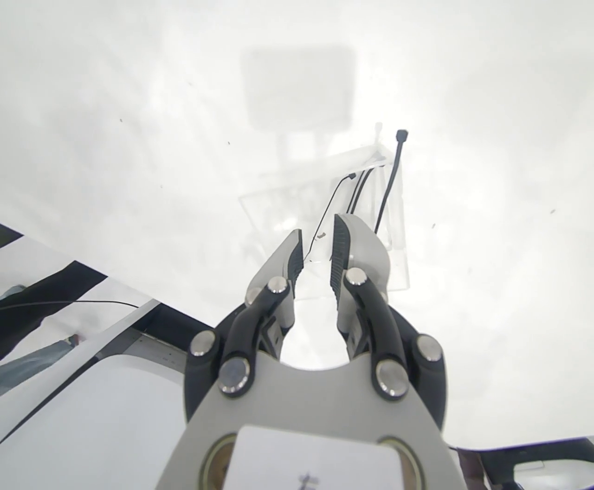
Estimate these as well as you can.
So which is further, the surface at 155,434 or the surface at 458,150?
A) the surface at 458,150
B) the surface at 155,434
B) the surface at 155,434
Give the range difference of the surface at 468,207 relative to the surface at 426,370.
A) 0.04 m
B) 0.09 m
B) 0.09 m
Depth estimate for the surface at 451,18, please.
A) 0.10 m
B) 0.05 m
A) 0.10 m
